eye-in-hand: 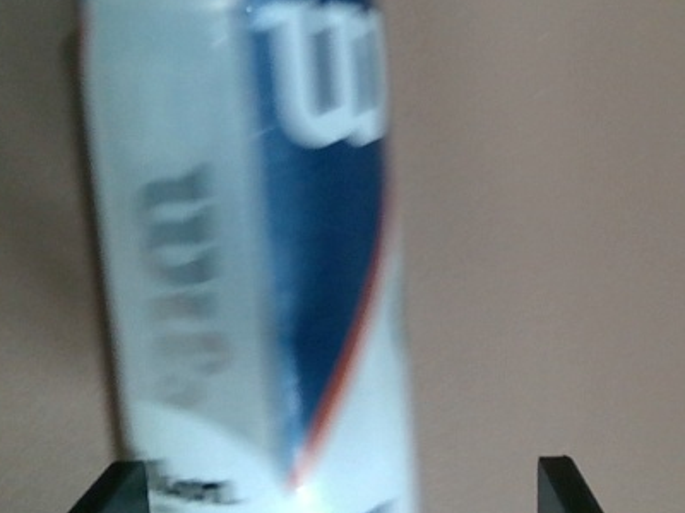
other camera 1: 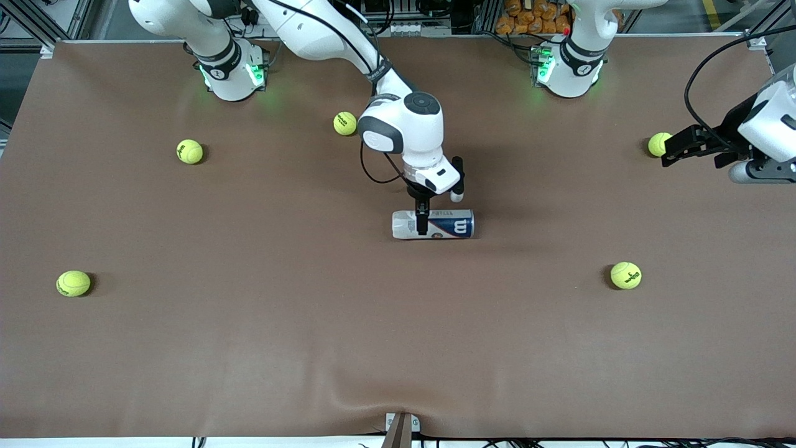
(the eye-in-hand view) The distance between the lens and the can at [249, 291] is 0.143 m.
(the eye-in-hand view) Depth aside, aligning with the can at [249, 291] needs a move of 0.020 m left and 0.051 m up.
